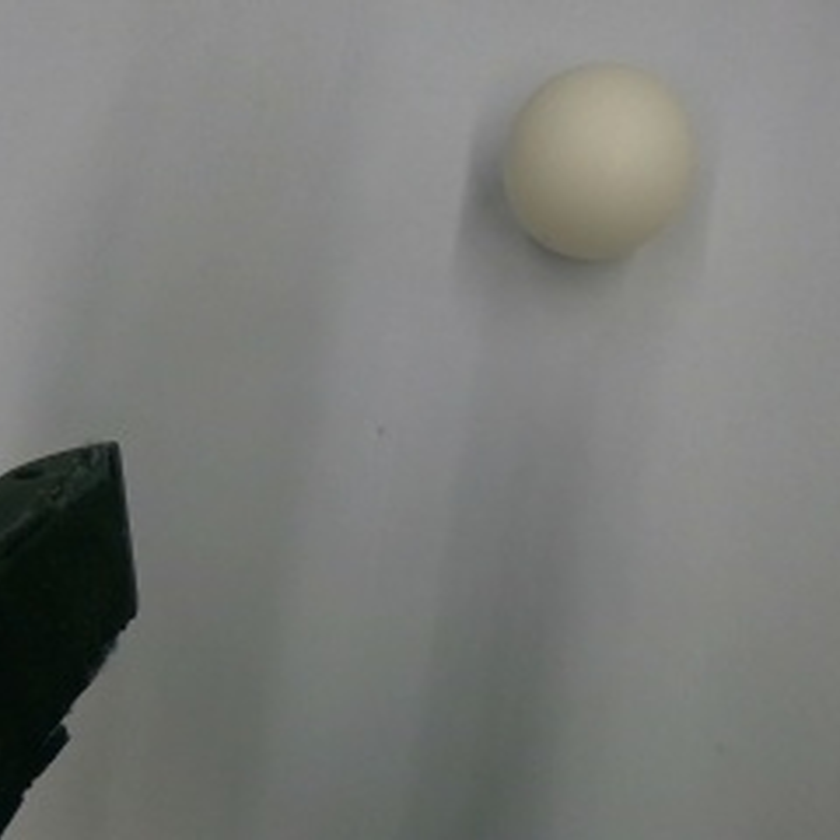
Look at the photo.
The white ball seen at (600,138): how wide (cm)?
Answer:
I'd say 3.8 cm.
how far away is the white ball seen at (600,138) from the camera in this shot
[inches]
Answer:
That's 5.9 in.
